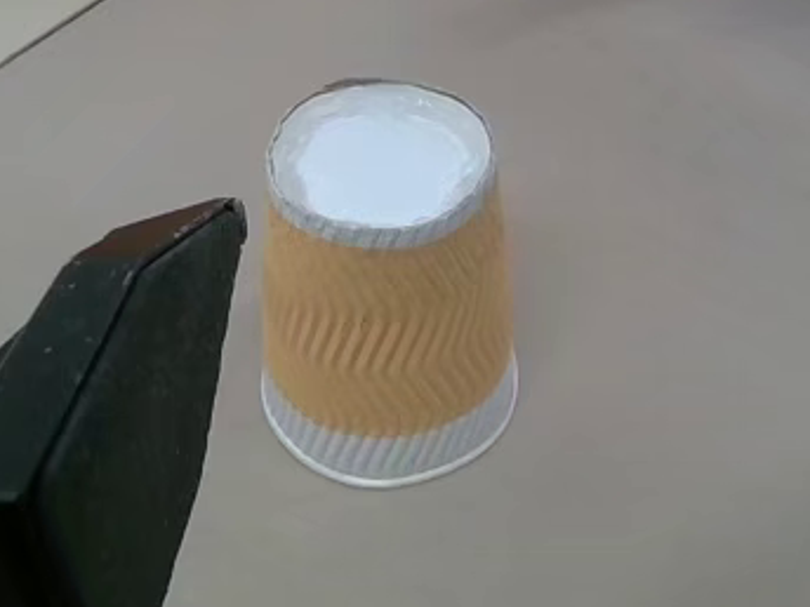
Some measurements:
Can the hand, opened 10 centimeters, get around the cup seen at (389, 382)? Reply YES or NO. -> YES
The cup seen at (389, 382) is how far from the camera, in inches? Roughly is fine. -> 8 inches
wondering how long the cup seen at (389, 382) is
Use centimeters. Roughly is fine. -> 10 centimeters
